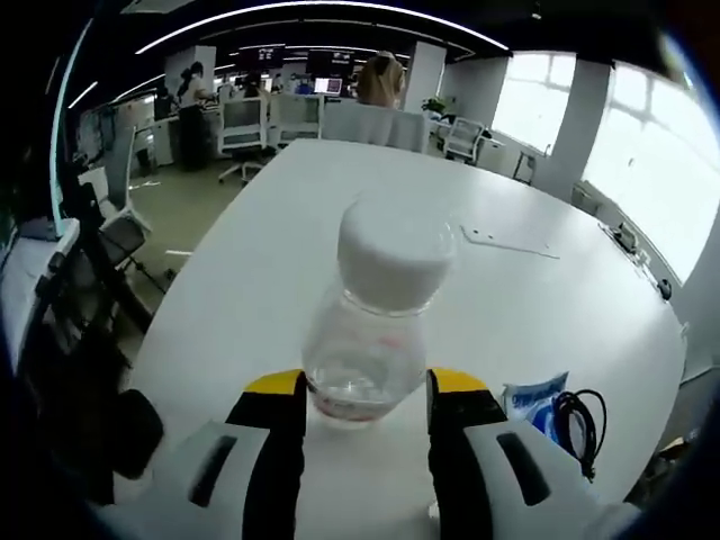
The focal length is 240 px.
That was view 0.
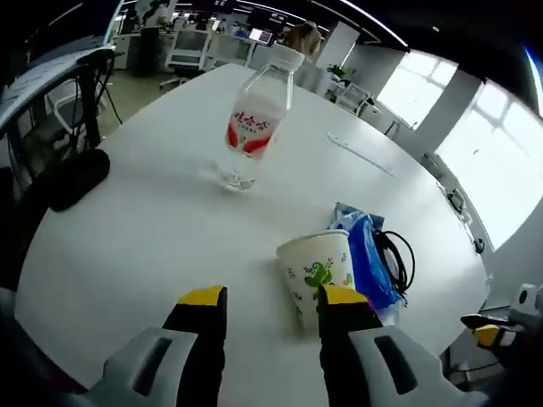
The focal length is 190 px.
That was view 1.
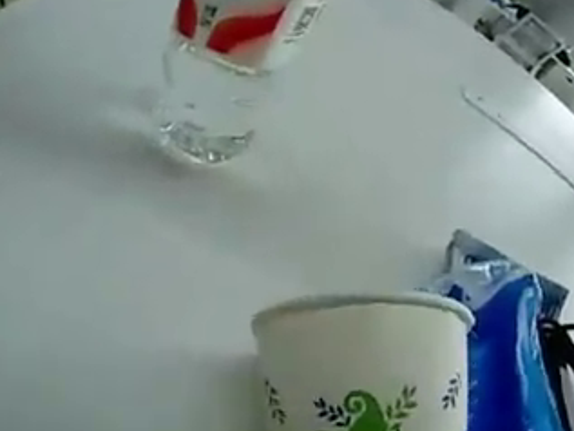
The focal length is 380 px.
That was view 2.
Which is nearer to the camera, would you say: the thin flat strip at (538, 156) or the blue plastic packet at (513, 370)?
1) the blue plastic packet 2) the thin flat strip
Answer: 1
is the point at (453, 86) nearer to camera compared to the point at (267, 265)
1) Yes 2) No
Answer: 2
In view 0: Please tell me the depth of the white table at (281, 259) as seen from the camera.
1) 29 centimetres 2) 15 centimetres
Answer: 1
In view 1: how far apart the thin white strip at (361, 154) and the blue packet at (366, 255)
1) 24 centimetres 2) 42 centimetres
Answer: 2
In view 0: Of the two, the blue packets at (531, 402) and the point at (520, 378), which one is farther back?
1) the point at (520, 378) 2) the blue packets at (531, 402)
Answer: 1
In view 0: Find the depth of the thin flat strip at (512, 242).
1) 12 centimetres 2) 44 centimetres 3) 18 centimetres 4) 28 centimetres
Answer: 2
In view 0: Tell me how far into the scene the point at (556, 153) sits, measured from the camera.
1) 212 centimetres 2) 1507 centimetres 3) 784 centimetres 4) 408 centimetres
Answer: 1
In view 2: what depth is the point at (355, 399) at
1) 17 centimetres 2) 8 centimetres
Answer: 2
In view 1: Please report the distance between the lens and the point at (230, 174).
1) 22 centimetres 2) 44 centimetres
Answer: 1
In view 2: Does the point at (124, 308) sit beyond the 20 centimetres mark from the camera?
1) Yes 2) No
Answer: 2
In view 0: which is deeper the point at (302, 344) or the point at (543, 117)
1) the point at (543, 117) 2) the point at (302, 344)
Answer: 1
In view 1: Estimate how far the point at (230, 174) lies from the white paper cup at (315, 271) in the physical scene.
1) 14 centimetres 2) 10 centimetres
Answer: 1
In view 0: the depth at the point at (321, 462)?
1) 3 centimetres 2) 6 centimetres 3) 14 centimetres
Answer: 3
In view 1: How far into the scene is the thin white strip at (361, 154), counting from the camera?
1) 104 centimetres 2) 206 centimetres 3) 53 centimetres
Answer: 3
